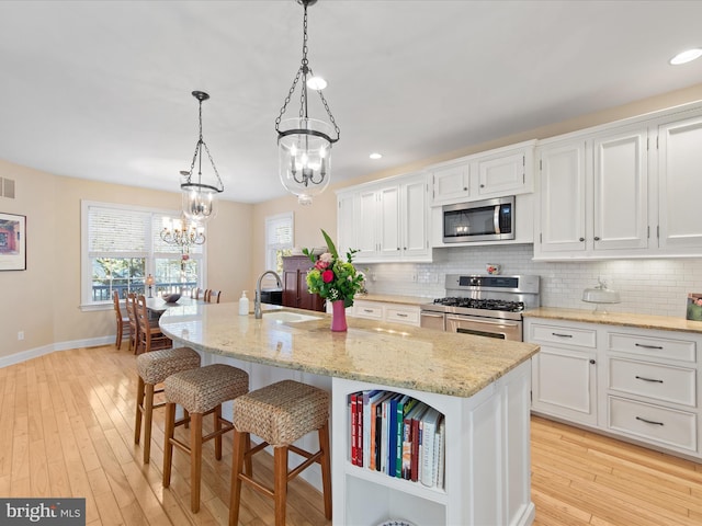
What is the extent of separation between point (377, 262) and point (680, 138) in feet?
10.1

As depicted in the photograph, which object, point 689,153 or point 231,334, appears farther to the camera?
point 689,153

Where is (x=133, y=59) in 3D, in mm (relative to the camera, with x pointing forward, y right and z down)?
(2295, -1469, -1373)

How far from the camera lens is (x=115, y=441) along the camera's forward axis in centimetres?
258

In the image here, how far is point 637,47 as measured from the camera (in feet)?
7.11

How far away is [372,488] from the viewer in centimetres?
154

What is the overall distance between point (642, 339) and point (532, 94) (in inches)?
80.6

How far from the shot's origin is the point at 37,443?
8.36 ft

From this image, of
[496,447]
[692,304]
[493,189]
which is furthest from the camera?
[493,189]

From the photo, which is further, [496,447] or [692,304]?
[692,304]

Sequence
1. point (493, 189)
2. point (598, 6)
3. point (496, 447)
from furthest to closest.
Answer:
point (493, 189), point (598, 6), point (496, 447)

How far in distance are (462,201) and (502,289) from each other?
1030 millimetres

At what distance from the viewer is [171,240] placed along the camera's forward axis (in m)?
6.35

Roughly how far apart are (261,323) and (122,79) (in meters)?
2.10

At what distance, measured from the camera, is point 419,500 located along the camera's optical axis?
1521 mm

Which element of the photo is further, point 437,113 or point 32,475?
point 437,113

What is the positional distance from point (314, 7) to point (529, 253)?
2.92 m

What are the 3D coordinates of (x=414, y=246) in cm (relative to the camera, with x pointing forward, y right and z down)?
(414, 77, -21)

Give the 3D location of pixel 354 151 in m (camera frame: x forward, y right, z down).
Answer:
(4.13, 0.05, -1.35)

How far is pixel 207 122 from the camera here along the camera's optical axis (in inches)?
129

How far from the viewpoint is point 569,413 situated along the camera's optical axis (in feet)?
9.18

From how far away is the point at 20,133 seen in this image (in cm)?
356

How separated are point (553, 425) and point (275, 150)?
3972 millimetres
